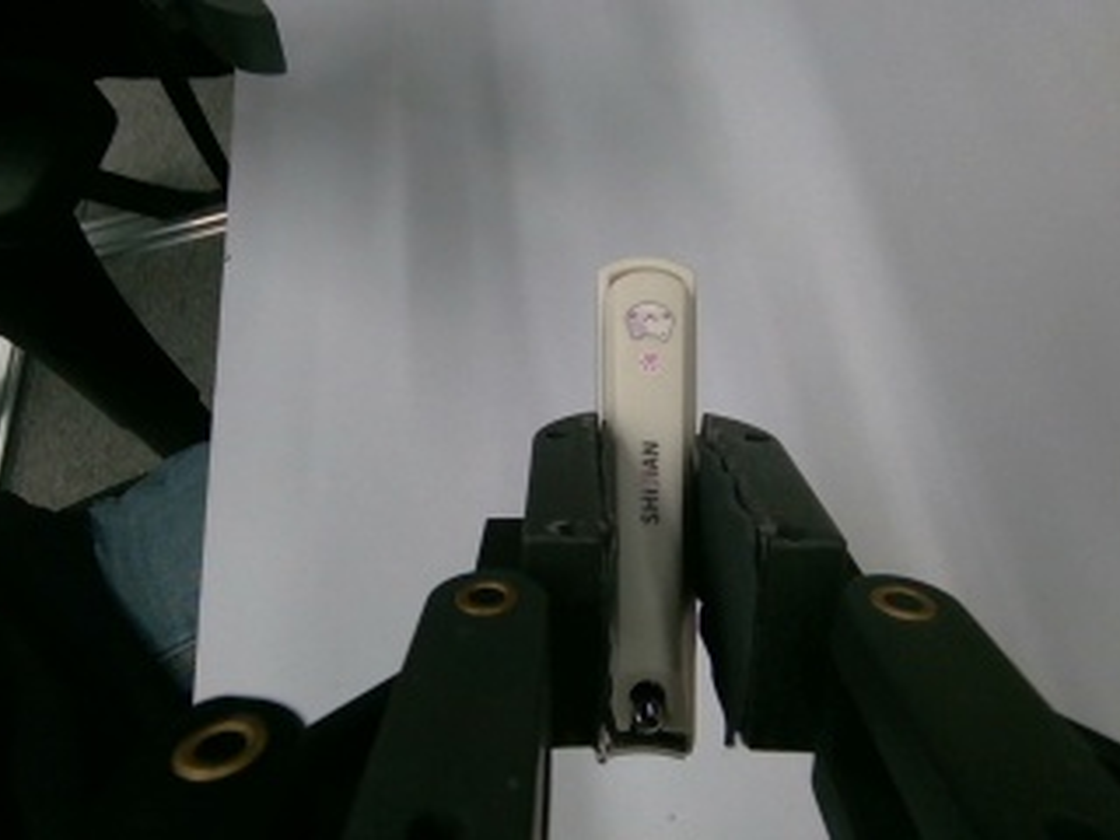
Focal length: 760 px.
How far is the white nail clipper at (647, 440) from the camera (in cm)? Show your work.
True span ~ 5.6 cm
Edge pixels: (647, 260), (647, 750)
Span in the image = 750 - 260 = 490 px
Depth = focal length * true span / span in the image = 760 * 5.6 / 490 = 8.7 cm
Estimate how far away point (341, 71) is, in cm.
30.9
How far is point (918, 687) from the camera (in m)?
0.057
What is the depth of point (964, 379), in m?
0.218
